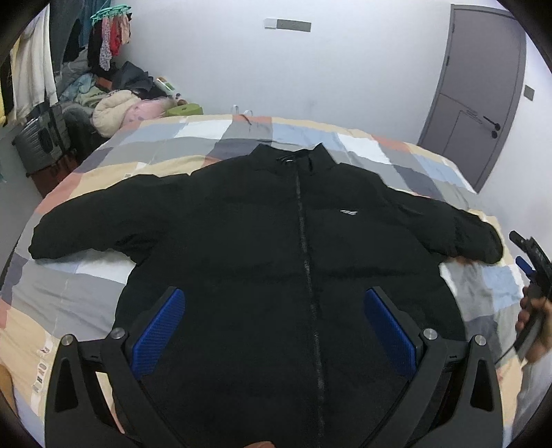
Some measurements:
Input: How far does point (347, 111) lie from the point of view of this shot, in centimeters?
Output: 154.6
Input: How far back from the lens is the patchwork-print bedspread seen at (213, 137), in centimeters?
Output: 66.8
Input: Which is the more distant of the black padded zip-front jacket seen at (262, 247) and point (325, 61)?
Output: point (325, 61)
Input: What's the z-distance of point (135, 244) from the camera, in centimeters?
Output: 30.6
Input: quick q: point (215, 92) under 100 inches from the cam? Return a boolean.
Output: true
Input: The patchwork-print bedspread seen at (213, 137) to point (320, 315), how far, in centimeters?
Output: 64.9
